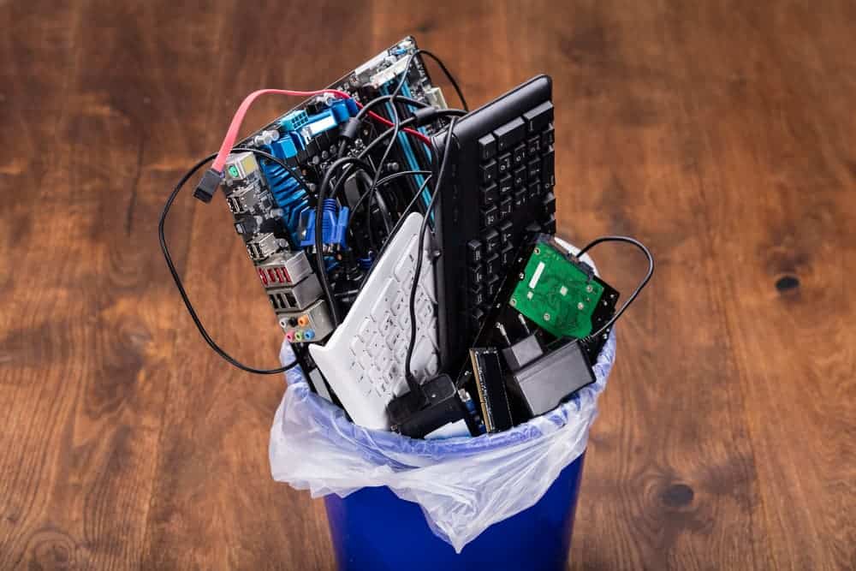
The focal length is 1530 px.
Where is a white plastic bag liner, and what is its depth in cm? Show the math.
Location: (431, 465)
Opposite edges: (270, 455), (575, 457)
Apparent size = sqrt((575 - 270)^2 + (457 - 455)^2) = 305 px
Actual size ≈ 25.6 cm
Depth = focal length * actual size / apparent size = 1530 * 25.6 / 305 = 128.4 cm
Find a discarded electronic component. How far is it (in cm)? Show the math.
Location: (296, 184)
Opposite edges: (270, 302), (407, 38)
Apparent size = sqrt((407 - 270)^2 + (302 - 38)^2) = 297 px
Actual size ≈ 24.4 cm
Depth = focal length * actual size / apparent size = 1530 * 24.4 / 297 = 125.7 cm
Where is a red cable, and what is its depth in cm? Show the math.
Location: (259, 92)
Opposite edges: (228, 125), (427, 137)
Apparent size = sqrt((427 - 228)^2 + (137 - 125)^2) = 199 px
Actual size ≈ 15.0 cm
Depth = focal length * actual size / apparent size = 1530 * 15.0 / 199 = 115.3 cm
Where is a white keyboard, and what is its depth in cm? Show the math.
Location: (383, 332)
Opposite edges: (353, 421), (420, 214)
Apparent size = sqrt((420 - 353)^2 + (421 - 214)^2) = 218 px
Actual size ≈ 17.9 cm
Depth = focal length * actual size / apparent size = 1530 * 17.9 / 218 = 125.6 cm
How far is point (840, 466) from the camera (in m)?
1.62
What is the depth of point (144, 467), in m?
1.68
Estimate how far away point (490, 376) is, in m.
1.29
